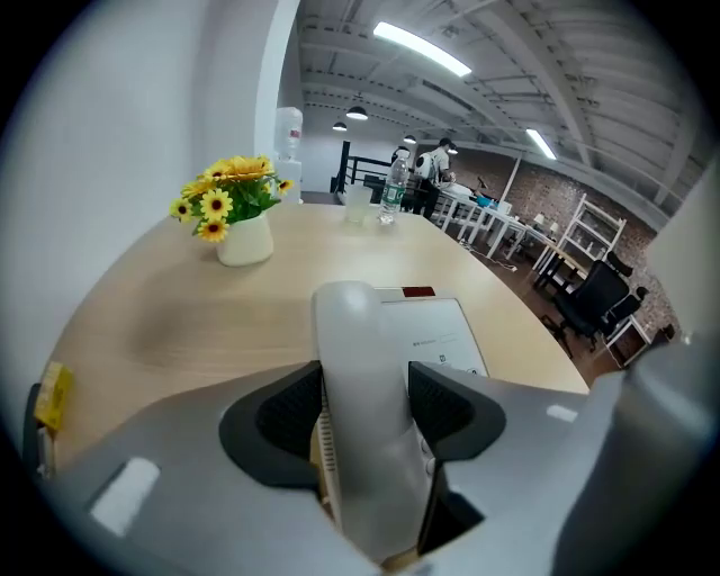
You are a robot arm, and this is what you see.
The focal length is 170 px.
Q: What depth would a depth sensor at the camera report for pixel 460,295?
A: 30.6cm.
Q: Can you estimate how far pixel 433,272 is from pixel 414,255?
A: 6.8cm.
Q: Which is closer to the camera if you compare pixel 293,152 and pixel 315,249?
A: Pixel 315,249.
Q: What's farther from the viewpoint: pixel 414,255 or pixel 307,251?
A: Pixel 414,255.
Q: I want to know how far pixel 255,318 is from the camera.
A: 19.2cm.
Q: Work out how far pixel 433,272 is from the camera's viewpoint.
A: 35.0cm.
